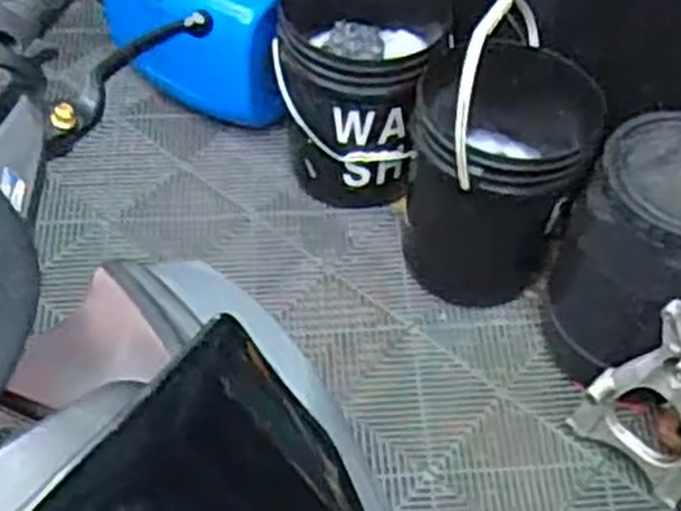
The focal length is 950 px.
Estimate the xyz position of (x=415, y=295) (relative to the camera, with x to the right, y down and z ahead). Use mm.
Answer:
(134, 71, 1684)

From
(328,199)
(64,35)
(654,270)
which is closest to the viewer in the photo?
(654,270)

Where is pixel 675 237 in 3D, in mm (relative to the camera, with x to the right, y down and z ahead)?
(469, -24, 1320)

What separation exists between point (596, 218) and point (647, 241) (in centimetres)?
8.8

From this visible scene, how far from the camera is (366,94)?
157.7cm

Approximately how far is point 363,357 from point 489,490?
1.038 ft

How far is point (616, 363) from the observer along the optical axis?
1.416 metres

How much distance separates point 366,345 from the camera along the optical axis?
163.0 centimetres

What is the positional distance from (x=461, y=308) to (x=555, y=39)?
18.89 inches

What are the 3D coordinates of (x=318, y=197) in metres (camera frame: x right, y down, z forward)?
(-0.042, -0.109, 1.806)

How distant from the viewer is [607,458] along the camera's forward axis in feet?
4.932

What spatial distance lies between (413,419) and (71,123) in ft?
3.583

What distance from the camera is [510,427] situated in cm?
154.6

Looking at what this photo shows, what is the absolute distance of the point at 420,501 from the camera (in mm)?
1481

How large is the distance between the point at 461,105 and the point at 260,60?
0.543 metres

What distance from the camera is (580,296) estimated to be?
4.816ft

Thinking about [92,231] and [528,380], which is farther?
[92,231]

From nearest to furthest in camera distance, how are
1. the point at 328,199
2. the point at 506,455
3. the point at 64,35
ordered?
the point at 506,455 → the point at 328,199 → the point at 64,35

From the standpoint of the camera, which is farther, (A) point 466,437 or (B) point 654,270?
(A) point 466,437

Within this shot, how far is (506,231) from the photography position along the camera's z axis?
155.8 centimetres

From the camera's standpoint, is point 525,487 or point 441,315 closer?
point 525,487

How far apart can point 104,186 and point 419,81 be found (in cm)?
68.7

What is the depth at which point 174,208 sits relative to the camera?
1848mm
